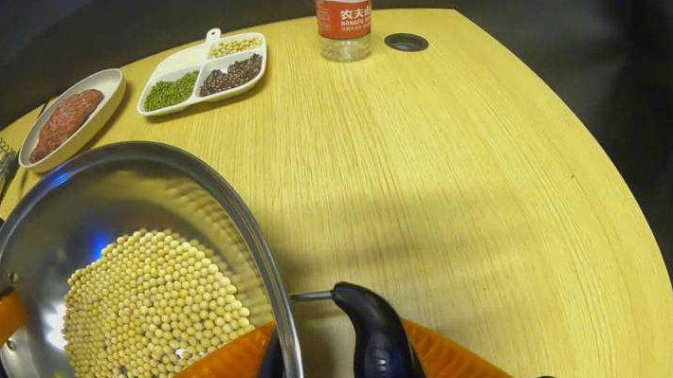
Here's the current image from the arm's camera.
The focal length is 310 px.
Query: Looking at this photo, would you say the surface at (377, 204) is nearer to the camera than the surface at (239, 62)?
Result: yes
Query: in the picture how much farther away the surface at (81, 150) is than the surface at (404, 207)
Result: It's 3.1 inches deeper.
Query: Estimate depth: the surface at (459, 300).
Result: Approximately 6.2 inches.
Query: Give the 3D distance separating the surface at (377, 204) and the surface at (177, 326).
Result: 6.5 inches
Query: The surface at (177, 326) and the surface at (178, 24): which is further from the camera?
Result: The surface at (178, 24).
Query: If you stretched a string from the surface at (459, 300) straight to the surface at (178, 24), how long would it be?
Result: I get 21.5 inches.
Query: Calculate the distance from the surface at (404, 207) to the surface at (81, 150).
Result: It comes to 14.9 inches.
